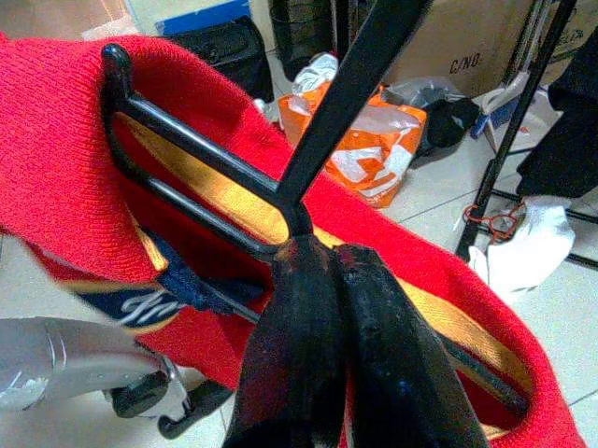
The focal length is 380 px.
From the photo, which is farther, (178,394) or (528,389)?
(178,394)

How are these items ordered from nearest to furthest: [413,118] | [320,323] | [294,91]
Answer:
[320,323] → [413,118] → [294,91]

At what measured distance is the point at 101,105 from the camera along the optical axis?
89 millimetres

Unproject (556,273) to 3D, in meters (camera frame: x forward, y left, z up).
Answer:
(0.874, -0.603, -0.124)

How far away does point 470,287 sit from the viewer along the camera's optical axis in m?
0.114

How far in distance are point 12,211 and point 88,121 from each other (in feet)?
0.111

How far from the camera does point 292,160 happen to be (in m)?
0.091

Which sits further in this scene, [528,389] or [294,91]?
[294,91]

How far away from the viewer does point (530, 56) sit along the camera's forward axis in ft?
3.423

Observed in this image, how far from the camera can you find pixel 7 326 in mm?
406

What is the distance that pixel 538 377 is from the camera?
99 mm

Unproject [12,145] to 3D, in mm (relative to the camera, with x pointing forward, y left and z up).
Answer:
(88, 67, 18)

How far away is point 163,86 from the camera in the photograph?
10.7 cm

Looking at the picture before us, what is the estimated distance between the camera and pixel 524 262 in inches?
34.19

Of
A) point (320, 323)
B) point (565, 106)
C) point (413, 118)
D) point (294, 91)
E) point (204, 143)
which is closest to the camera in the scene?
point (320, 323)

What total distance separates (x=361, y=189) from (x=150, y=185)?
894mm

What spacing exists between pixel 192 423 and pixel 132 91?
0.842 metres

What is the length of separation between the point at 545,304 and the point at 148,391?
828 millimetres

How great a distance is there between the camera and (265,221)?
11.6 cm

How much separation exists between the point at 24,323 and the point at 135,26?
4.529ft

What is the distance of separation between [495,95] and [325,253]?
1222 millimetres

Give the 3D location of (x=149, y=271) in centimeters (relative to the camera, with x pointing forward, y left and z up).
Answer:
(11.0, 4.4, -1.5)

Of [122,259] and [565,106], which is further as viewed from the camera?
[565,106]
